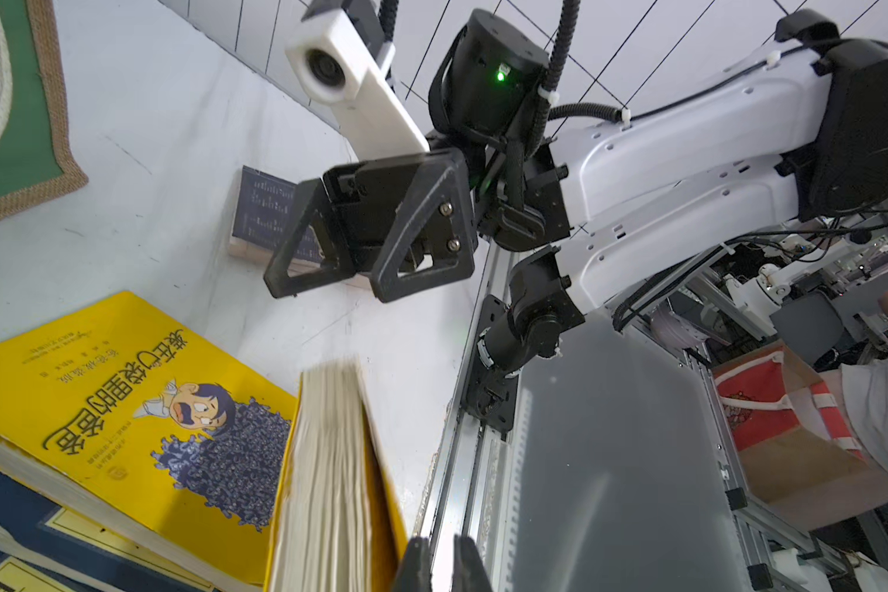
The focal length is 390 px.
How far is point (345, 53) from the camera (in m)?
0.18
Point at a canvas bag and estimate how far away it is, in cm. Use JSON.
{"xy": [791, 460], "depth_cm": 75.0}
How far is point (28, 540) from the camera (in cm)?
20.0
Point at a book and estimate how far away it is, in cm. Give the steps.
Position in the image: (120, 416)
Endpoints: (68, 507), (171, 318)
Span in pixels = sqrt((171 - 68)^2 + (507 - 318)^2) = 215 px
Real span: about 13.9 cm
Depth = focal length * real span / span in pixels = 390 * 13.9 / 215 = 25.2 cm
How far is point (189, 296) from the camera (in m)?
0.35
